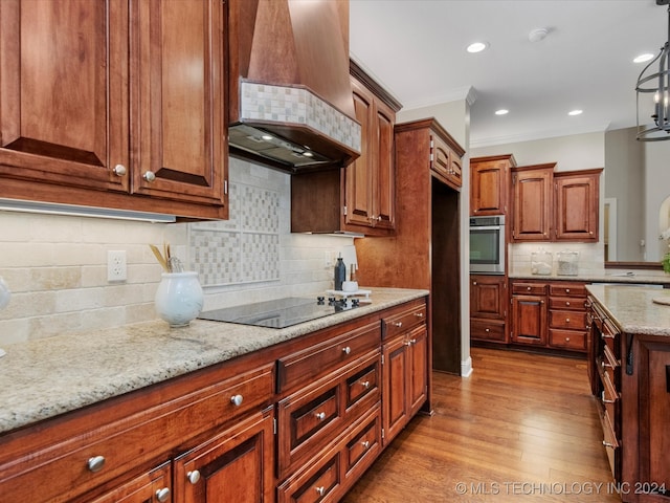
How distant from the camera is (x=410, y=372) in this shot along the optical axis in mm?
2523

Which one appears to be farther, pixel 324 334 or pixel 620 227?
pixel 620 227

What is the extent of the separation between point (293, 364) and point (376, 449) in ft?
3.31

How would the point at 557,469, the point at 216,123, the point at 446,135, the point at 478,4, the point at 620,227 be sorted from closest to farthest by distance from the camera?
the point at 216,123 < the point at 557,469 < the point at 478,4 < the point at 446,135 < the point at 620,227

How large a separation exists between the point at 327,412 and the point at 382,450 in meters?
0.74

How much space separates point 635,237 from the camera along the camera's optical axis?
17.3 ft

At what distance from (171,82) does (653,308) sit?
2680mm

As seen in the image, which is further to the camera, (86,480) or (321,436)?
(321,436)

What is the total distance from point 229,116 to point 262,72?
231 millimetres

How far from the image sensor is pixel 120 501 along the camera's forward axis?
854 mm

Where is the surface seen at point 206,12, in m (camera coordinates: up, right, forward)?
(0.90, -0.48, 1.42)

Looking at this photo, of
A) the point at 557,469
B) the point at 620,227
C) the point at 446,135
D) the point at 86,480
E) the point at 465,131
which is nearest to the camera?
the point at 86,480

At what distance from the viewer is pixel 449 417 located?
9.36ft

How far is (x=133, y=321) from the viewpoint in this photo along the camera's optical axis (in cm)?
153

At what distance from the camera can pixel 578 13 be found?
2721mm

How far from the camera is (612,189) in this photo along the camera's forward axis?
544cm

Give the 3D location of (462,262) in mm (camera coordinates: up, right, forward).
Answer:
(-112, 1298, 3838)

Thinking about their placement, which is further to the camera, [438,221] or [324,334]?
[438,221]

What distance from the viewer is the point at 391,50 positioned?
3.18m

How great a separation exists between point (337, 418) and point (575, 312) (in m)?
3.91

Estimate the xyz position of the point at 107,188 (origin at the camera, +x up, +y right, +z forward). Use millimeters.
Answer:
(188, -674, 1114)

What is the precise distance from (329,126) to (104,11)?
93 cm

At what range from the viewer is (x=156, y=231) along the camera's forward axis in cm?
164
